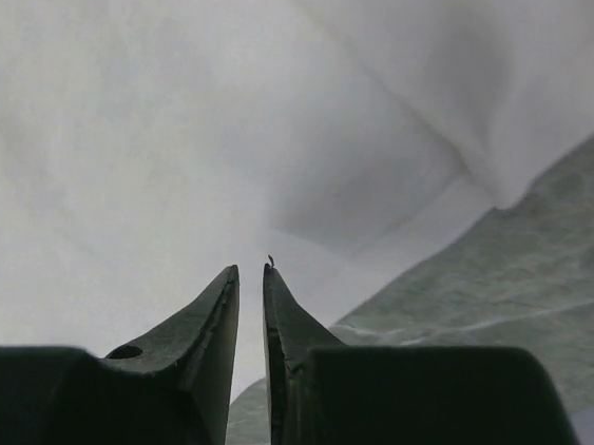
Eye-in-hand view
From the fingertips, how far forward (along the gripper axis) is the white cloth at x=133, y=134? No need to be exact. Write numbers in words.
four centimetres
Is it a move to the right to line the TCP up with the white cloth at x=133, y=134? Return a boolean.
false
